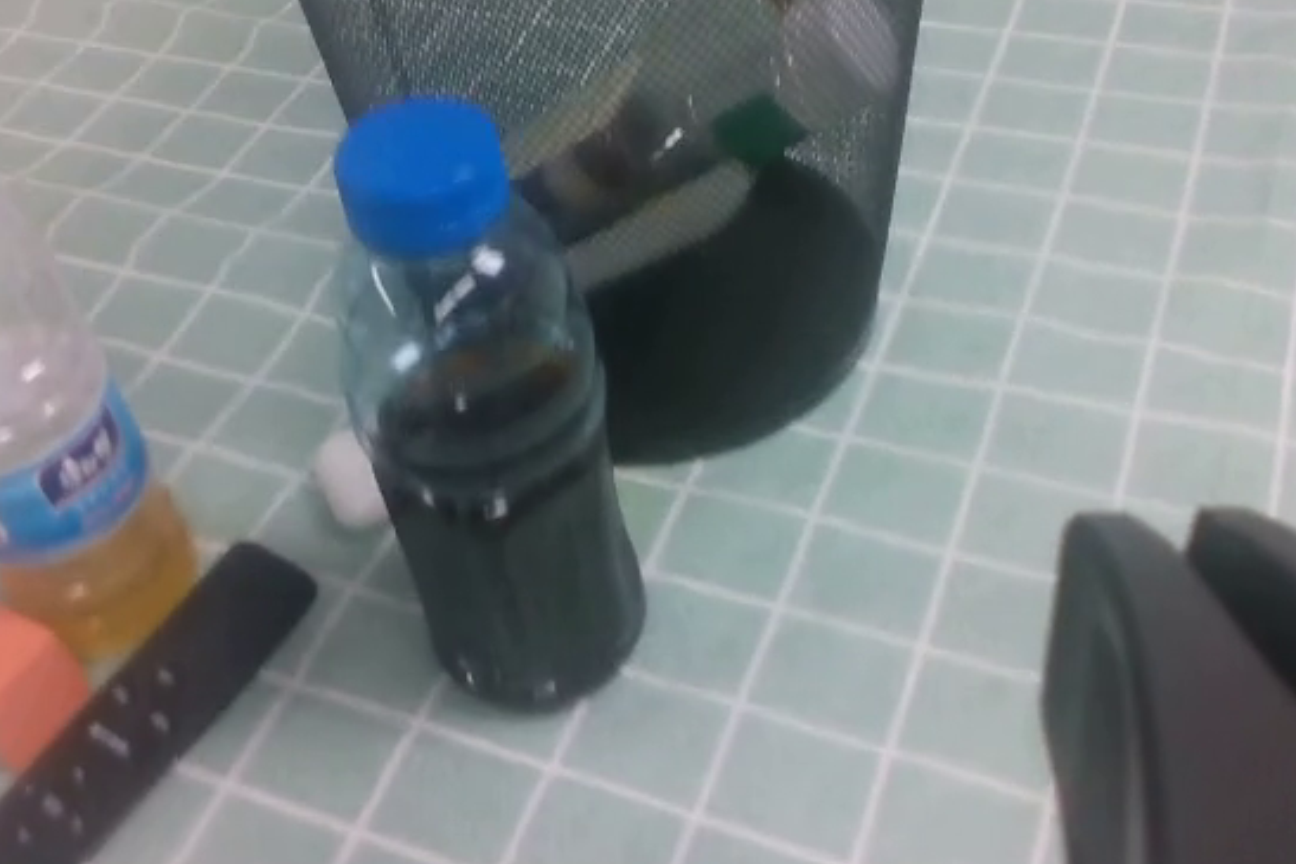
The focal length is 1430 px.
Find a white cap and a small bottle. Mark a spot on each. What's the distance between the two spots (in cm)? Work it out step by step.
White cap: at (344, 474), depth ≈ 51.5 cm
Small bottle: at (472, 368), depth ≈ 36.1 cm
Offset across the image ≈ 7.3 cm
Depth offset = 51.5 - 36.1 = 15.4 cm
Straight-line distance = √(offset across the image² + depth offset²) = √(7.3² + 15.4²) = 17.0 cm
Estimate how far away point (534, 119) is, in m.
0.432
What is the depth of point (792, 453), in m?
0.532
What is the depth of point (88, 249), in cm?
65.7
